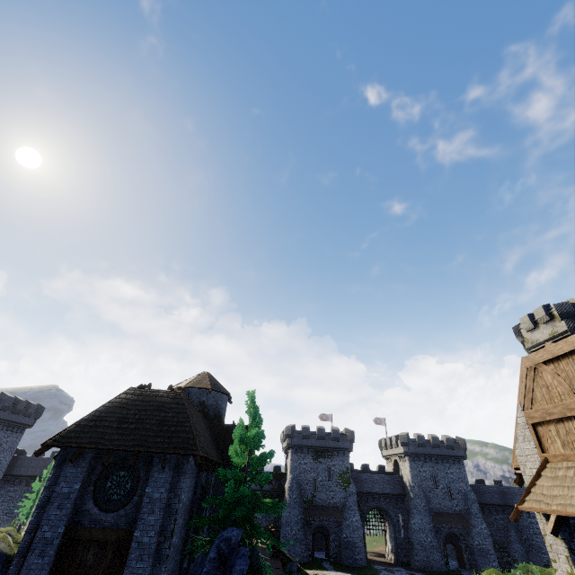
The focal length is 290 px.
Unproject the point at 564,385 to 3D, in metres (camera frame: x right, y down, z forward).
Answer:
(8.22, 2.92, 8.52)

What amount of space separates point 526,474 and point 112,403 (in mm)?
18307

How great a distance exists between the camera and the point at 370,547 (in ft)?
192

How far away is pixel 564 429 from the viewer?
8.45 meters

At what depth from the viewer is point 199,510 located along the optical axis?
17469 millimetres

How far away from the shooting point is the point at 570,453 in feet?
26.6

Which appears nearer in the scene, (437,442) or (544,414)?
(544,414)

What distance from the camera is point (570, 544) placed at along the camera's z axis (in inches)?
311

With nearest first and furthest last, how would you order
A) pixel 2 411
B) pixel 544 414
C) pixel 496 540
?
pixel 544 414 < pixel 2 411 < pixel 496 540

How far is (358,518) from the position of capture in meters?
43.0

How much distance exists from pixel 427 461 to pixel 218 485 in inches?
1608

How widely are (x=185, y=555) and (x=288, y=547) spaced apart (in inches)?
1379

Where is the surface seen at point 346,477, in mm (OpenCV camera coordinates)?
(9422, 30424, 46031)

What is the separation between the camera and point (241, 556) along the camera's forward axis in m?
12.0

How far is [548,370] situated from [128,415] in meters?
17.9

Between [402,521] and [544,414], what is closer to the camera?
[544,414]

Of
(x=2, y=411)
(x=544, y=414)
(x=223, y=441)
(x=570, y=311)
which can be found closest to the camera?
(x=544, y=414)

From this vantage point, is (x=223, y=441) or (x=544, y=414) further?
(x=223, y=441)

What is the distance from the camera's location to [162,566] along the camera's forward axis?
459 inches

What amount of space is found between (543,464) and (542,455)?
269 millimetres

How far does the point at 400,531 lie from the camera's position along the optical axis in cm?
4556

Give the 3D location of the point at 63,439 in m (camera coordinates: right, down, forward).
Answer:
(-10.42, 7.08, 13.36)

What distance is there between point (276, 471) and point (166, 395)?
1741 inches
